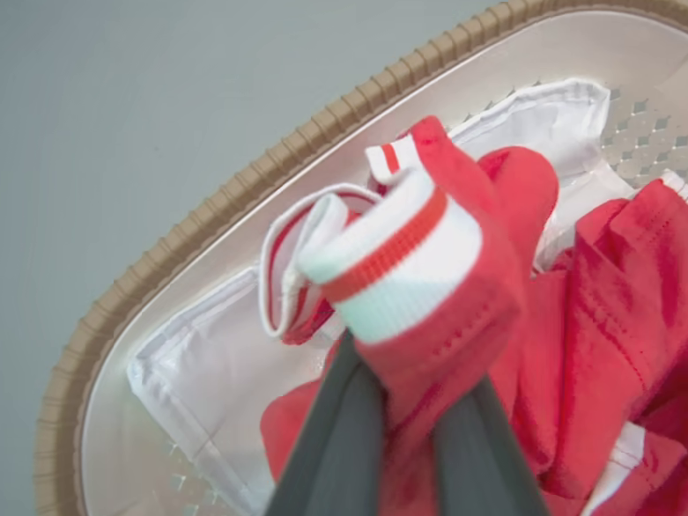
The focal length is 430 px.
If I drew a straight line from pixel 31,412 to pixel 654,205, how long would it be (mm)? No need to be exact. 430
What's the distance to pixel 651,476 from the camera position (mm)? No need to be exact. 132
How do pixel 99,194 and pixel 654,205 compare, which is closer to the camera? pixel 654,205
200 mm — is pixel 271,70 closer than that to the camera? Nope
